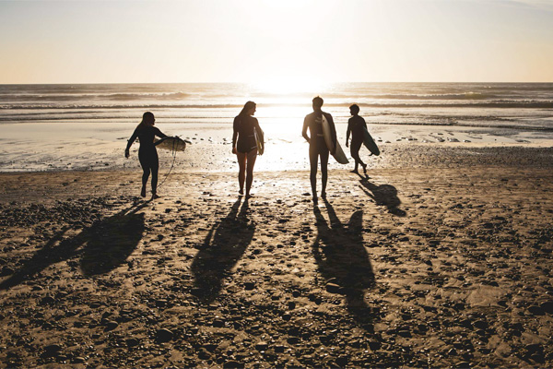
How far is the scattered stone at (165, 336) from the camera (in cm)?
391.0
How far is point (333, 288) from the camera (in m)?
4.82
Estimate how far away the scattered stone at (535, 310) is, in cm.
430.9
